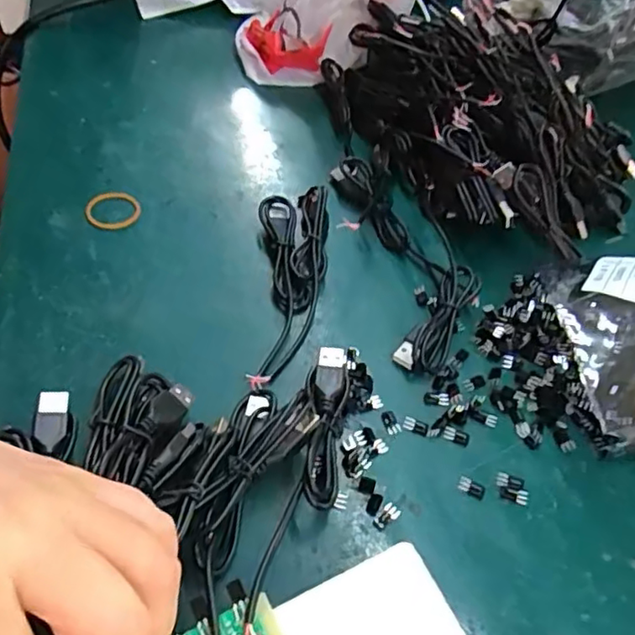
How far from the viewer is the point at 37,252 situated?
0.35 m

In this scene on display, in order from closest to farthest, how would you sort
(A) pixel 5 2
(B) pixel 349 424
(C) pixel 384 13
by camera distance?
(B) pixel 349 424 < (C) pixel 384 13 < (A) pixel 5 2

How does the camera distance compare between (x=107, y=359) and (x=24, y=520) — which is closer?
(x=24, y=520)

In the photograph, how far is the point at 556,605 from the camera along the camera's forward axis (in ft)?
0.85

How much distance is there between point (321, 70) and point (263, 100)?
0.05 m

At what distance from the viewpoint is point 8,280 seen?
1.099 feet

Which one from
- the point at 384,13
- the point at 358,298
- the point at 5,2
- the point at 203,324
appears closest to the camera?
the point at 203,324

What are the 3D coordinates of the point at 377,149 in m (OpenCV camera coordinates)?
(0.043, -0.122, 0.434)

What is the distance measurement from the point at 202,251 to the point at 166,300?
42mm

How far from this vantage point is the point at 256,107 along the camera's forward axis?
0.47 metres

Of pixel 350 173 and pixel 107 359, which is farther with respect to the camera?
pixel 350 173

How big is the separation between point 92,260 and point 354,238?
0.16 m

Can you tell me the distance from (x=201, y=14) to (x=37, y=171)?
25.5 cm

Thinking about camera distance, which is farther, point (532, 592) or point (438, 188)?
point (438, 188)

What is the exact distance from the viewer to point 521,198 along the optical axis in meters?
0.36

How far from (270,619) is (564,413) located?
0.605 ft

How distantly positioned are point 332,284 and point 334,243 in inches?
1.04

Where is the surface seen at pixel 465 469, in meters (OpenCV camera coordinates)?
(0.070, 0.071, 0.292)

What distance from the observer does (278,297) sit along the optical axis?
345 millimetres

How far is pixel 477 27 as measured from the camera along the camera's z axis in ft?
1.35

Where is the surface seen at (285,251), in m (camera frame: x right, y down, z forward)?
(-0.019, -0.039, 0.359)

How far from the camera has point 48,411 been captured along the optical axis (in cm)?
27.8

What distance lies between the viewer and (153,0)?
0.52 meters
